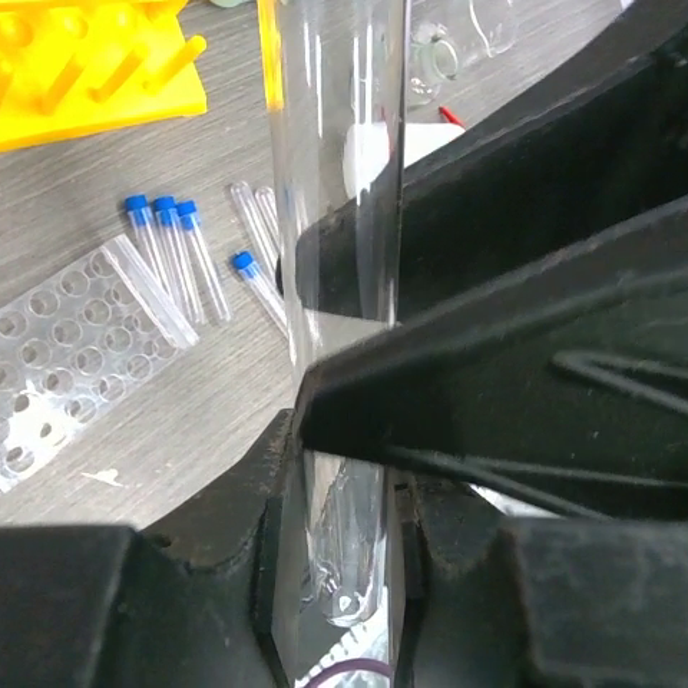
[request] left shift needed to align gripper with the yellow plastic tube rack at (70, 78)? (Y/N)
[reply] Y
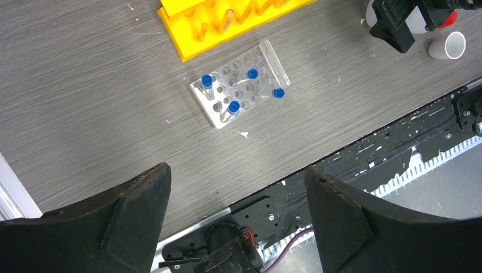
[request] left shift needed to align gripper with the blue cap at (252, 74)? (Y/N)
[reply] N
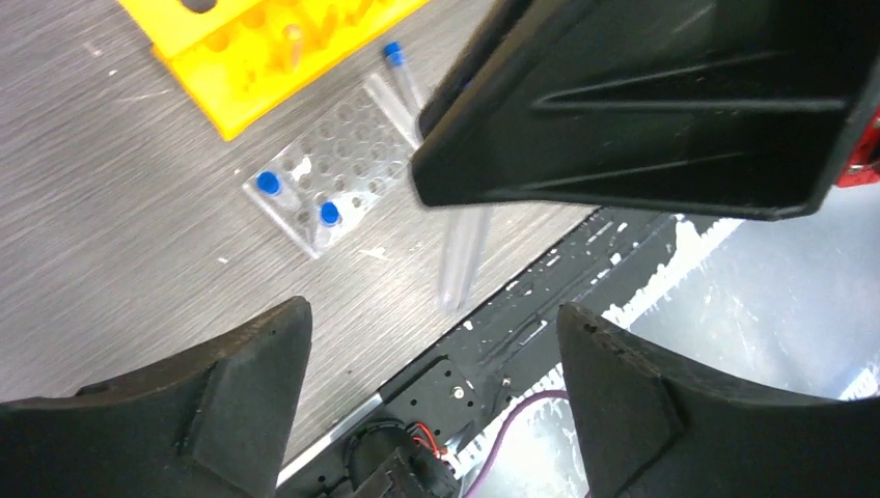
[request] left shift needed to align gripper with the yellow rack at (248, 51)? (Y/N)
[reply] Y
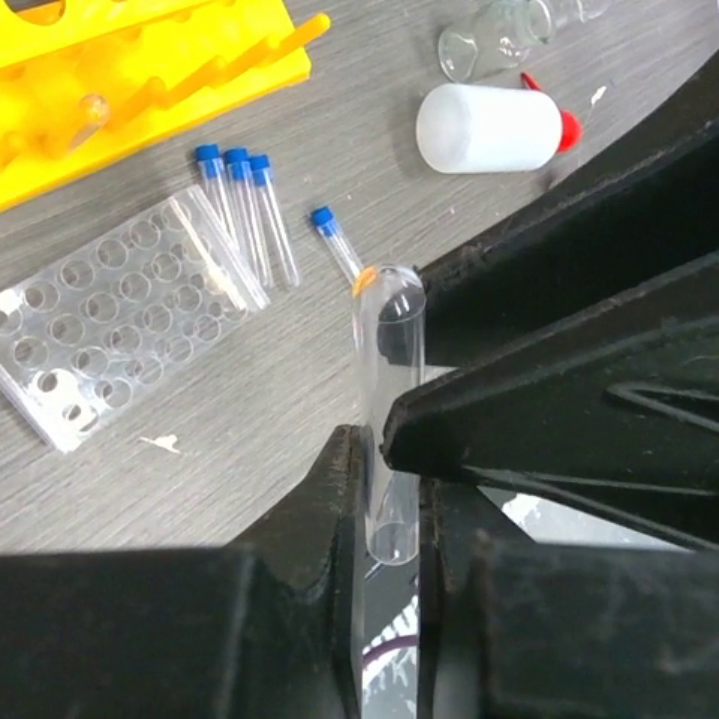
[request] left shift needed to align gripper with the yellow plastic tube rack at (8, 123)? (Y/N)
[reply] Y
